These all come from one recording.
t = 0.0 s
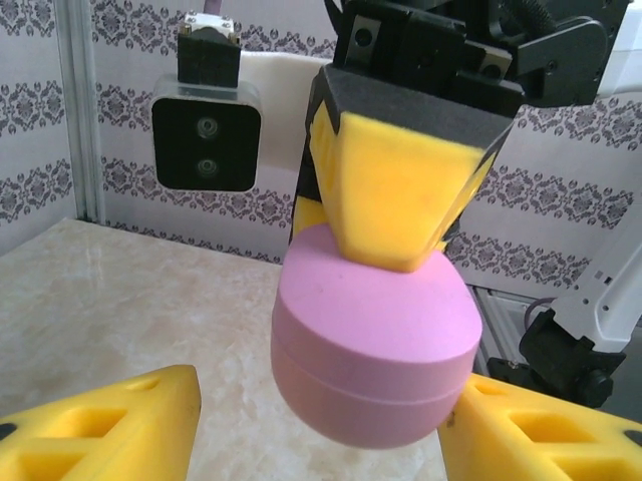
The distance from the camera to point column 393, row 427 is 67 millimeters.
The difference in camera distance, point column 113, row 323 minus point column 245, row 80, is 352 millimeters.
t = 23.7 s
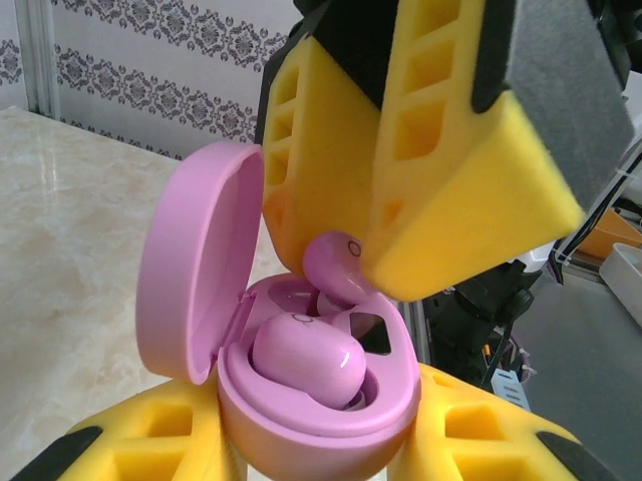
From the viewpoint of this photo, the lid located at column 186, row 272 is 55 millimeters away.
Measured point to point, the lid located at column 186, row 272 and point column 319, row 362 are 27 millimeters apart.
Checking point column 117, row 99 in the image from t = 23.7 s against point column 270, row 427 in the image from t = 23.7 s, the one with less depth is point column 270, row 427 in the image from t = 23.7 s.
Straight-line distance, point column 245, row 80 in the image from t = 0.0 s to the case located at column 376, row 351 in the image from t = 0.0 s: 137 millimeters.
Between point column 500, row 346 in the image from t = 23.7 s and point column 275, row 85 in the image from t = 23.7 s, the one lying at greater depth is point column 500, row 346 in the image from t = 23.7 s.
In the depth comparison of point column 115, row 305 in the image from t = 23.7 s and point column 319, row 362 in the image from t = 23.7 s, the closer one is point column 319, row 362 in the image from t = 23.7 s.
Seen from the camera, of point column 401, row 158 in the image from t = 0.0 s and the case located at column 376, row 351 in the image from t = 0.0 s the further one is point column 401, row 158 in the image from t = 0.0 s.
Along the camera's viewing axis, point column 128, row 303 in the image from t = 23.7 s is 417 millimeters out.
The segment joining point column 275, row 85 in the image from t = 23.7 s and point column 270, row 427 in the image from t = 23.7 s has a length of 93 millimeters.
